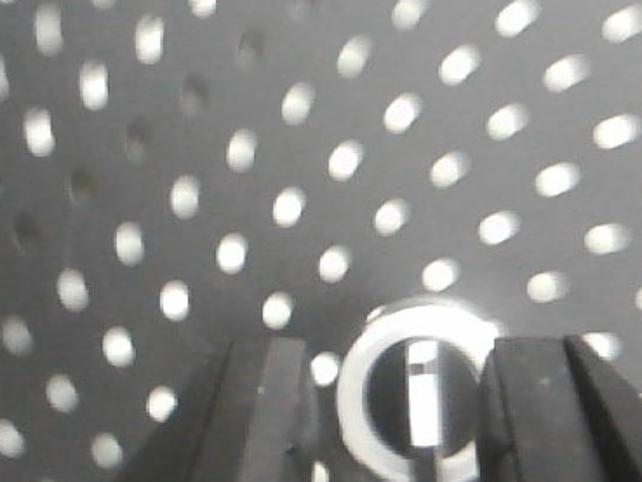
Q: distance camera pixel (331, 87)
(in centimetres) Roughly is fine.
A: Roughly 17 centimetres from the viewpoint.
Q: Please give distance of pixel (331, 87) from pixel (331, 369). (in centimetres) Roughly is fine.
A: approx 6 centimetres
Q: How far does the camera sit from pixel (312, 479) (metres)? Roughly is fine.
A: It's about 0.11 metres away.
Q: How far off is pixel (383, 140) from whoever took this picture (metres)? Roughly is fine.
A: 0.17 metres or so.
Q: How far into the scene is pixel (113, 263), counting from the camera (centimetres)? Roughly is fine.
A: 18 centimetres.
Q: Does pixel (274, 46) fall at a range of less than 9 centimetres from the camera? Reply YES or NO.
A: NO
